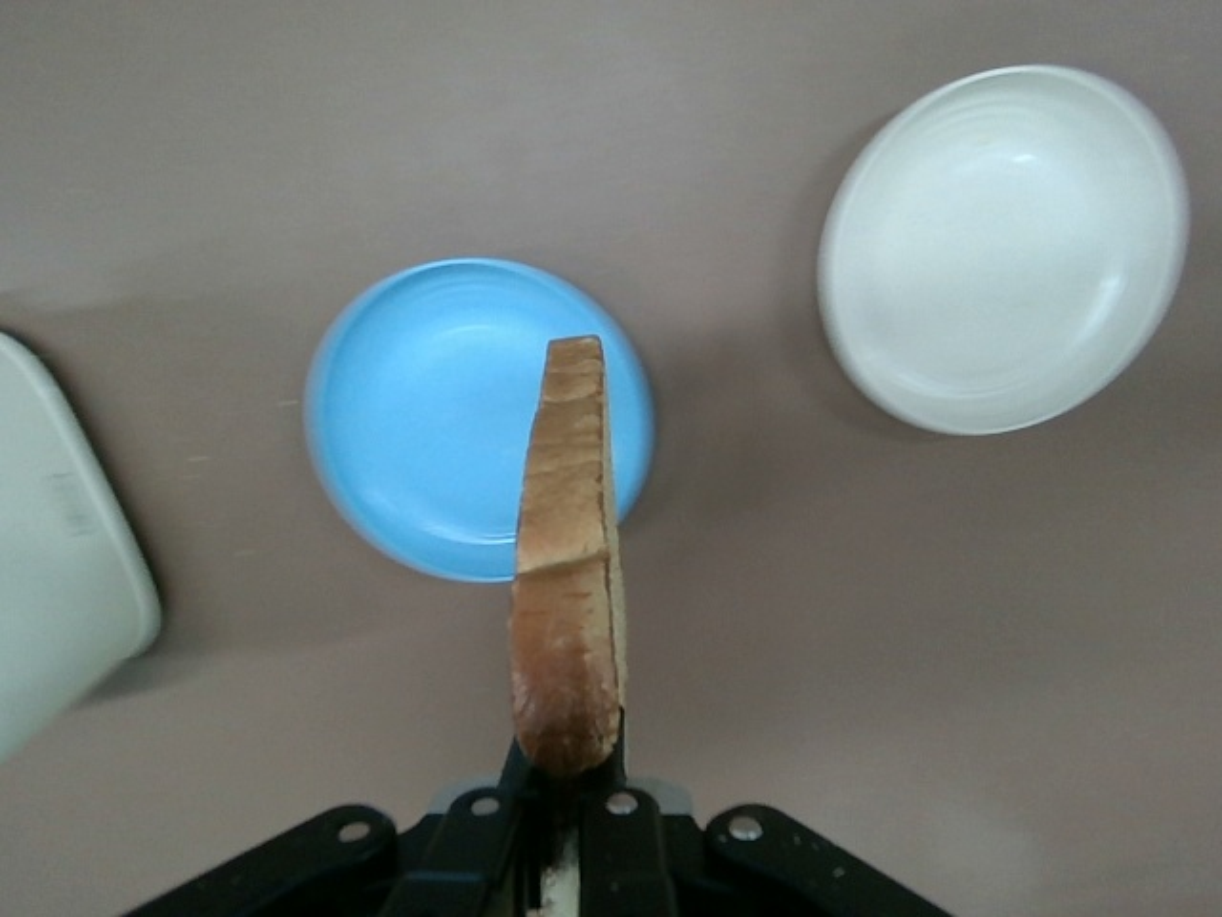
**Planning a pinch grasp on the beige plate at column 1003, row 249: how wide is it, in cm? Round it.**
20 cm

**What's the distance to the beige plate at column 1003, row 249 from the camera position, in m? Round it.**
0.43 m

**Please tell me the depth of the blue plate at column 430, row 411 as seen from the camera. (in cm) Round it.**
46 cm

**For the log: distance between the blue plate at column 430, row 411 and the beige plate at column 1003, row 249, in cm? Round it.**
36 cm

